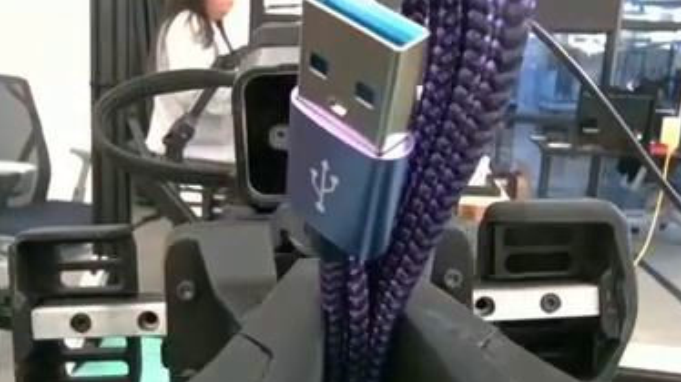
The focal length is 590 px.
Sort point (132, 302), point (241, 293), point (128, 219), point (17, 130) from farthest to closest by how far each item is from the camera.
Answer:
point (17, 130), point (128, 219), point (132, 302), point (241, 293)

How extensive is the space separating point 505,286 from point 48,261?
14.1cm

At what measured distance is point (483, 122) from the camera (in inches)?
2.89

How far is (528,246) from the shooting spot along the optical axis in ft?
0.63

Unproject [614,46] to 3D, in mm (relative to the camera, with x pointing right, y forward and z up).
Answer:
(2040, 4539, 1082)

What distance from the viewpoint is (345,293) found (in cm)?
8.3

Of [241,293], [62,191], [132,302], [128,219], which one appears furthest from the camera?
[62,191]

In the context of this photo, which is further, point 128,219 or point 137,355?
point 128,219

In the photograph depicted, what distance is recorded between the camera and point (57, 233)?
170 millimetres

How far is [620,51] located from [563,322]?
16.092ft

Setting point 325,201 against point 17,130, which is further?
point 17,130

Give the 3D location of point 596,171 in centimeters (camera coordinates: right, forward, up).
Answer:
(183.0, 436.7, 13.7)

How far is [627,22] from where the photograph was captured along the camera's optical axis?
177.50 inches

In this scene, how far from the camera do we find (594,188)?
4.45 m

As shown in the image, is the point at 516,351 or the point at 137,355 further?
the point at 137,355

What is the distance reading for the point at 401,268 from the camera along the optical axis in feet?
0.27

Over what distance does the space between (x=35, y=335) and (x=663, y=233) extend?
510.1cm

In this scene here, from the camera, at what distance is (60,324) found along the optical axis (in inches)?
6.76

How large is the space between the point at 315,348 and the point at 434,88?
3.5cm

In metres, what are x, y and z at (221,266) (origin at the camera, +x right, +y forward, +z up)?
(-0.033, 0.160, -0.021)

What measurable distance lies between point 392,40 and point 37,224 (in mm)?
2673

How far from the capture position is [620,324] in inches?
7.15

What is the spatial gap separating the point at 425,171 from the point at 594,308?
5.21 inches
